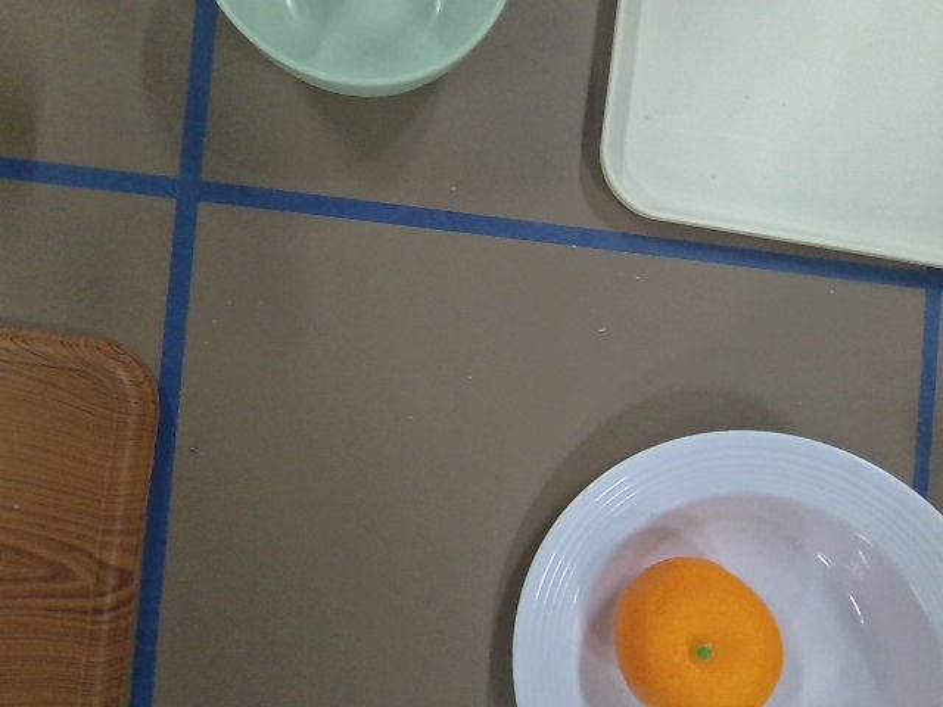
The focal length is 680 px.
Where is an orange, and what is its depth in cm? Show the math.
Pixel: (699, 644)
Opposite edges: (615, 631), (778, 631)
Apparent span = 778 - 615 = 163 px
Actual span ~ 7.7 cm
Distance from the camera = focal length * actual span / apparent span = 680 * 7.7 / 163 = 32.1 cm
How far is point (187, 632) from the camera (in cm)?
32.3
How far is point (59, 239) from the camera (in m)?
0.319
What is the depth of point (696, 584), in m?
0.324
